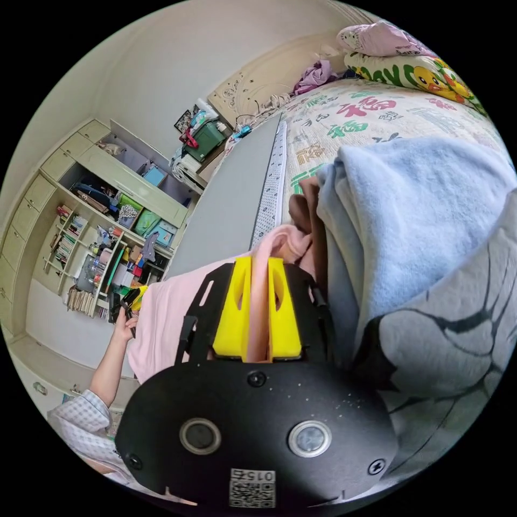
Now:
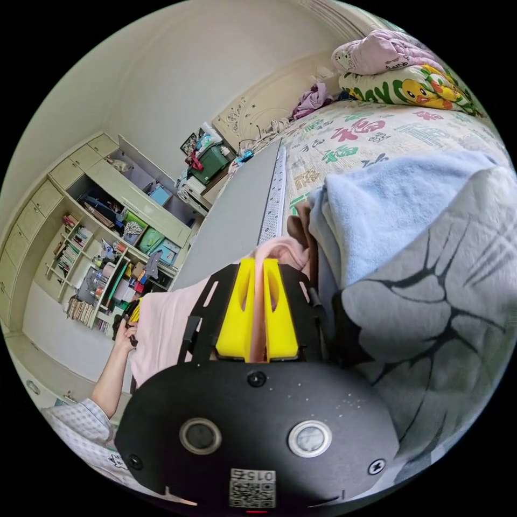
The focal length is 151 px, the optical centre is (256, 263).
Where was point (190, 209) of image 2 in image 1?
[186, 188]
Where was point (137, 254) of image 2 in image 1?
[133, 237]
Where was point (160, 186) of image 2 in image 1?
[154, 166]
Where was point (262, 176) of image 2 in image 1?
[261, 152]
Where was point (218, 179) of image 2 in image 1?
[214, 156]
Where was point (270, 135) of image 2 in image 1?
[269, 110]
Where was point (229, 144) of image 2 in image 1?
[226, 119]
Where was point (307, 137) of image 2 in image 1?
[309, 112]
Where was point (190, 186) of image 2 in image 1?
[185, 164]
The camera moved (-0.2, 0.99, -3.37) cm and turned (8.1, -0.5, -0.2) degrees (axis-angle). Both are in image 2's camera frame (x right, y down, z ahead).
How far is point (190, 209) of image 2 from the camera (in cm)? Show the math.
Same point in image 1: (186, 188)
Lens distortion: too large to triangulate
Depth ≈ 319.0 cm
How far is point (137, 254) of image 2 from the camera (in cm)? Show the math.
Same point in image 1: (133, 237)
Lens distortion: too large to triangulate
Depth ≈ 206.3 cm
